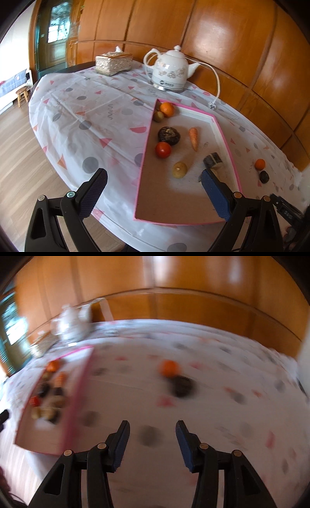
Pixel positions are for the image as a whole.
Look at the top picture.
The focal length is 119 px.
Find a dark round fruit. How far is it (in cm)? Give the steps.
Position in the image: (169, 135)
Endpoints: (158, 132), (179, 139)
Span in the image = √((179 - 158)² + (139 - 132)²) = 22 px
Actual span ≈ 4.5 cm
Distance from the camera = focal length × actual span / span in the image = 119 × 4.5 / 22 = 24.3 cm
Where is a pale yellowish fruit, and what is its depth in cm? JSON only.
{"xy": [179, 169], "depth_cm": 18.0}
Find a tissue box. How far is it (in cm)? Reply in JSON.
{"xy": [114, 63], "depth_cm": 44.8}
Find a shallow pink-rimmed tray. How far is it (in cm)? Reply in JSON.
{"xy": [224, 144], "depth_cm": 25.2}
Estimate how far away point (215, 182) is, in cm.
8.3
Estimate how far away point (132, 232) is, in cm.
12.9
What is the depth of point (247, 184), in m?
0.212
